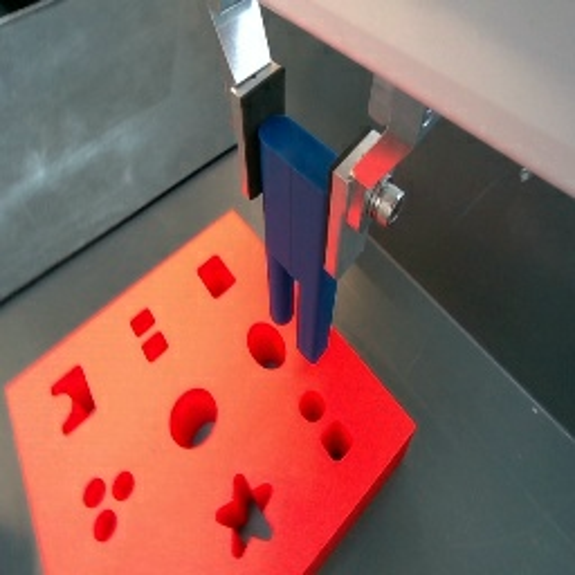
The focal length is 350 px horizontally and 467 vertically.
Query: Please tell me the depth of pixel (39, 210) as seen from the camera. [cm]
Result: about 40 centimetres
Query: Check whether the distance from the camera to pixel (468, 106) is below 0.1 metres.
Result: yes
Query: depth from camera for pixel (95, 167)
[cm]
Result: about 42 centimetres
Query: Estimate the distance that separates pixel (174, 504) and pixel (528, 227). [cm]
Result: about 28 centimetres
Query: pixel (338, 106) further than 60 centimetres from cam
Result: no
